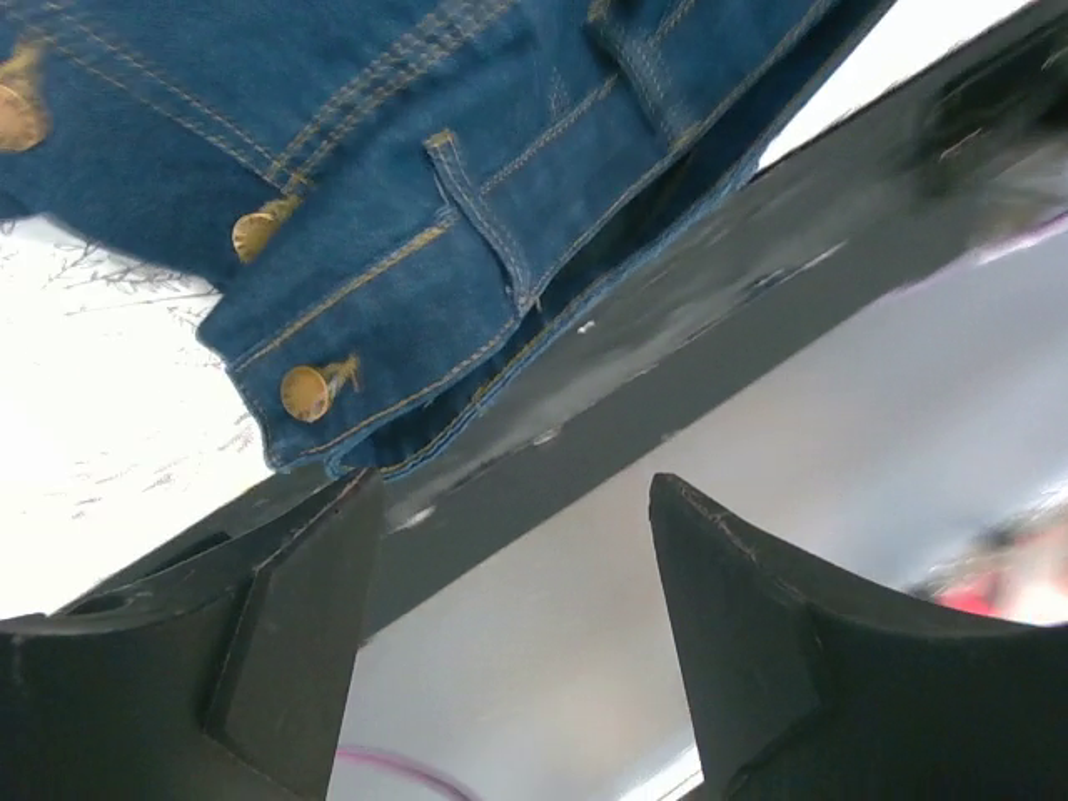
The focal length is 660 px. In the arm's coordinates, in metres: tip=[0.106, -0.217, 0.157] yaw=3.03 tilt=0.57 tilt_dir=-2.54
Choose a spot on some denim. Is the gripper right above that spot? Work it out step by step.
Denim: pixel (488, 159)
Where the gripper would land: (434, 384)
Gap right in the picture ≈ 0.033 m
Gap up in the picture ≈ 0.056 m
Picture right, in the arm's axes = (cos(yaw), sin(yaw)) = (cos(3.03), sin(3.03)) = (-0.994, 0.111)
Picture up, in the arm's axes = (-sin(yaw), cos(yaw)) = (-0.111, -0.994)
Move = gap right * picture right + gap up * picture up = 0.033 * (-0.994, 0.111) + 0.056 * (-0.111, -0.994) = (-0.039, -0.052) m
Goal = tip + move = (0.106, -0.217) + (-0.039, -0.052) = (0.067, -0.269) m
Distance to move = sqrt((-0.039)^2 + (-0.052)^2) = 0.065 m
Lined up (within 0.02 m)? 0.065 >= 0.02, so no
